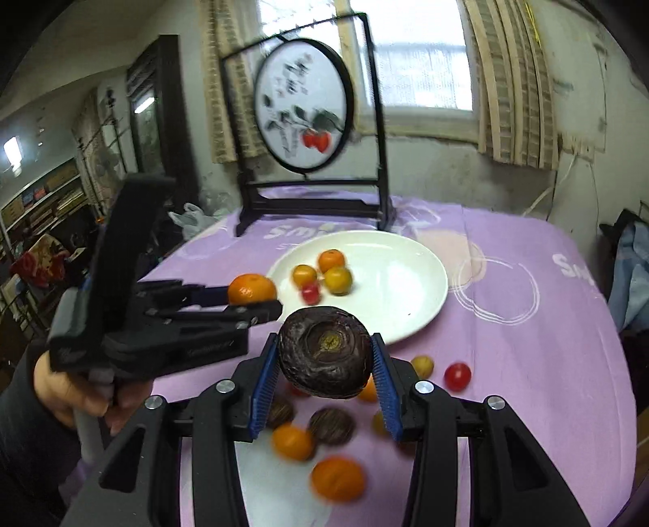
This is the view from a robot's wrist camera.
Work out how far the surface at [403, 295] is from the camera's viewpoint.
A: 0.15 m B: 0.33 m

B

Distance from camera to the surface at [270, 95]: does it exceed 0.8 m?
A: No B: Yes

A

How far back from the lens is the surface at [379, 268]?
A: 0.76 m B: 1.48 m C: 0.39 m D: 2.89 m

C

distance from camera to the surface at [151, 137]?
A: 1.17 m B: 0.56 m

A

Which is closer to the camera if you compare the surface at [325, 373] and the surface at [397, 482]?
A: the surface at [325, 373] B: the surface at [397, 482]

A

